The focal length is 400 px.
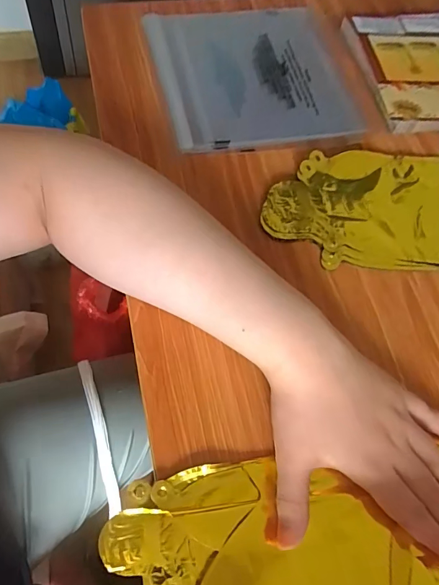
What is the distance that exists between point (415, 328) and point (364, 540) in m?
0.17

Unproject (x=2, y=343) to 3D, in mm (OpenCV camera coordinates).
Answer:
(-320, 75, 539)

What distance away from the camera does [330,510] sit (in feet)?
0.84

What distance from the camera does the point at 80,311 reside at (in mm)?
554

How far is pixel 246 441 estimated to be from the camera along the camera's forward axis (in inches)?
10.71

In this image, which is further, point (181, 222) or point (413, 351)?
point (413, 351)

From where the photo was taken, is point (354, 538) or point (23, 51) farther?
point (23, 51)

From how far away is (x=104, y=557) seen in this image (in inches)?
8.68

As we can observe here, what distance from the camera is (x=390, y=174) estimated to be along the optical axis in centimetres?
40.6

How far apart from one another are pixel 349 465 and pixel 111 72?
51.8 cm

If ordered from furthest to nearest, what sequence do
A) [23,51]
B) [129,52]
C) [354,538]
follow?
[23,51] → [129,52] → [354,538]

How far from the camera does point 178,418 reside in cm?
27.1

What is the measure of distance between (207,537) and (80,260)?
21.4 cm

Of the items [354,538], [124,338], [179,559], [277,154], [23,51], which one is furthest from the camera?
[23,51]

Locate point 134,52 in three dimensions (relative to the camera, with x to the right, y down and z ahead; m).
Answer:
(-0.102, -0.269, 0.475)

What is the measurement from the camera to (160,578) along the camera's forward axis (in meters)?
0.22

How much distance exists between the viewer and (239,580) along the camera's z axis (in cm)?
22.8

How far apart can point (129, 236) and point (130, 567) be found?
21.3 centimetres

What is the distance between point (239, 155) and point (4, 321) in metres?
0.43

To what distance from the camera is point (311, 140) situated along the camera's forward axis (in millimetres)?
423

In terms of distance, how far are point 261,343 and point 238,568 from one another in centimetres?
14.1

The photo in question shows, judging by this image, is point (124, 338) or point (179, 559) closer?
point (179, 559)

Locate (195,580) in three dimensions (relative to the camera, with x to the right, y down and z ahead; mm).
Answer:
(-16, 176, 222)
